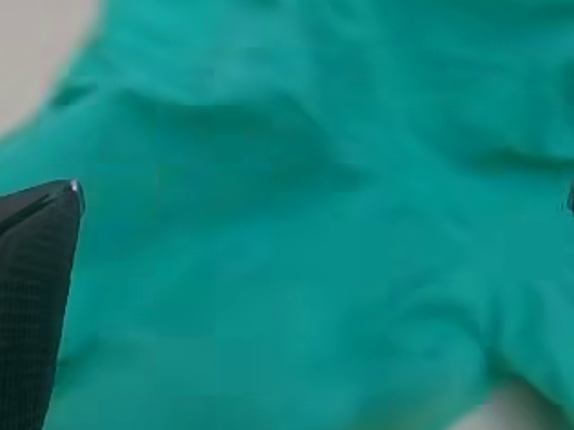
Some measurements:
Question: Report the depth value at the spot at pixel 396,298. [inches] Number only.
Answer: 8.1

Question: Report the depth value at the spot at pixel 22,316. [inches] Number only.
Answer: 3.2

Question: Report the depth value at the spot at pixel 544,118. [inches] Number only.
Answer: 9.4

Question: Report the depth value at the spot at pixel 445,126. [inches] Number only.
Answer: 9.4

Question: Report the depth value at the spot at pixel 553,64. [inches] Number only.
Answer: 9.6

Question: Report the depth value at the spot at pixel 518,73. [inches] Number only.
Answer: 9.7

